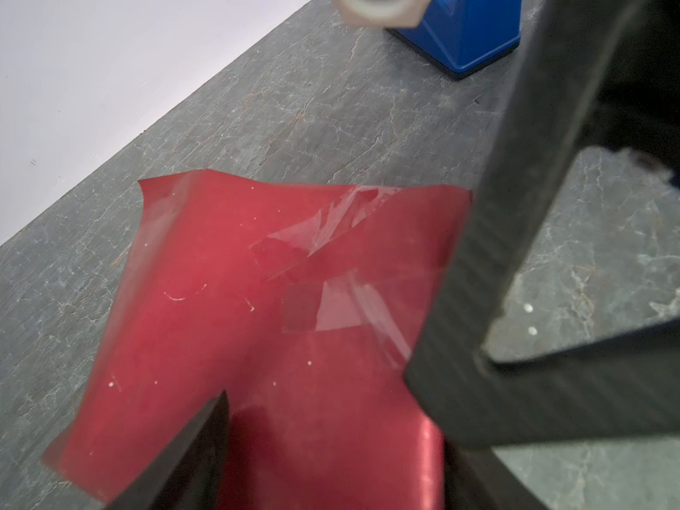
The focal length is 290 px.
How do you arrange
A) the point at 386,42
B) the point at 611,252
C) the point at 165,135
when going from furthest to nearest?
1. the point at 165,135
2. the point at 386,42
3. the point at 611,252

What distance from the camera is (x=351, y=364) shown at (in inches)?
3.56

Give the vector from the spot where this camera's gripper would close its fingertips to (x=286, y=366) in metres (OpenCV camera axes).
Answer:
(-0.011, -0.014, 0.003)

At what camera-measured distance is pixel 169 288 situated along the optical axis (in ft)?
0.402

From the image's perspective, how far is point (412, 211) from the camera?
111 mm

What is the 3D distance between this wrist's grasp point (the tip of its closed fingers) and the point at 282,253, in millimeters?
58

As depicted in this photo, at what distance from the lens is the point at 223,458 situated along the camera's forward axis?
0.089 meters

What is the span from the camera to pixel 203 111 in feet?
1.199

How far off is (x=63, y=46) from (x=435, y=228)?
0.479m

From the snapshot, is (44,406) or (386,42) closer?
(44,406)

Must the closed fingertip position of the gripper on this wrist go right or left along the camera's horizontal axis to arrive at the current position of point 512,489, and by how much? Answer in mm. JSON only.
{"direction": "right", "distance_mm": 43}

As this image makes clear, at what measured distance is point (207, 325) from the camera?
0.113 metres

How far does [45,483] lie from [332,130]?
0.336 m

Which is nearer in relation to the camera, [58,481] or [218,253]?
[218,253]

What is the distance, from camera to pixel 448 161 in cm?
22.4

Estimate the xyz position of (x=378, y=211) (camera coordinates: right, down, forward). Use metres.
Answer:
(0.015, -0.016, 0.116)

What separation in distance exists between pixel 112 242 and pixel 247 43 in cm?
33.8

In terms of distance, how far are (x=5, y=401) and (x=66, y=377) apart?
0.063 m

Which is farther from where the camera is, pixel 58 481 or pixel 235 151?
pixel 235 151

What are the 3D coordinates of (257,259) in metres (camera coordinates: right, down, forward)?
(-0.035, 0.002, 0.120)

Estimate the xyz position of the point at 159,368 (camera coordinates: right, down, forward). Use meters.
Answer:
(-0.072, 0.042, 0.110)

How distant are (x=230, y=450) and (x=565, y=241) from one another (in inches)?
7.75

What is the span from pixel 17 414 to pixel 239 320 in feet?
0.862

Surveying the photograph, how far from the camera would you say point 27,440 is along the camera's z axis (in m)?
0.201

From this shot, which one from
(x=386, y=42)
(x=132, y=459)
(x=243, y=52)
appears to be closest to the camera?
(x=132, y=459)

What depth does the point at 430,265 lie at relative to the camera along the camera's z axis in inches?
3.86

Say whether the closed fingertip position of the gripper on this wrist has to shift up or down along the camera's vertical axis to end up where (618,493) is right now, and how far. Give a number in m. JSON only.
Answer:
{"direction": "down", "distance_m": 0.040}
